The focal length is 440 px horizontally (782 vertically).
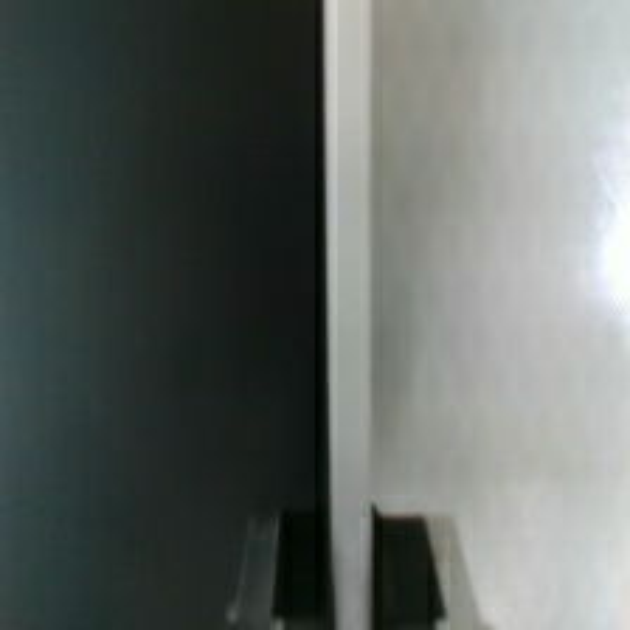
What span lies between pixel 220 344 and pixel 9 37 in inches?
2.31

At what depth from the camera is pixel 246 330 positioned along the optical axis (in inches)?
4.02

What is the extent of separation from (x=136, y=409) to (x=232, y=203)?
0.036m

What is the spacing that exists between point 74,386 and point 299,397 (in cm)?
5.3

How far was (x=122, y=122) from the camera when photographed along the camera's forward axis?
0.097 metres

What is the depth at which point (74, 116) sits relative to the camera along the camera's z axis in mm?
98

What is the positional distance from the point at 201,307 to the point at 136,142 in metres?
0.025

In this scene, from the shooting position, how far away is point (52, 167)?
0.099 meters

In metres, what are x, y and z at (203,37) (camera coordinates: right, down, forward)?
(-0.025, -0.033, 0.095)

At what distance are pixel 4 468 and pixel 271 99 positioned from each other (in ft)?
0.268

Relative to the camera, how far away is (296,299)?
0.331 ft

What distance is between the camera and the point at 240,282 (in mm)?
101

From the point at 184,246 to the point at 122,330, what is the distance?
19mm

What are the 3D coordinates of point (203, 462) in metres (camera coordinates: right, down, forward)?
(-0.028, 0.020, 0.106)

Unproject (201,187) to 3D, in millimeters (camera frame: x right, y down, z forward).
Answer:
(-26, -15, 98)

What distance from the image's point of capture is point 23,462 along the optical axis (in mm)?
107

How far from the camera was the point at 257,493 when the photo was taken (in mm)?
106

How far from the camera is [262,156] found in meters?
0.098
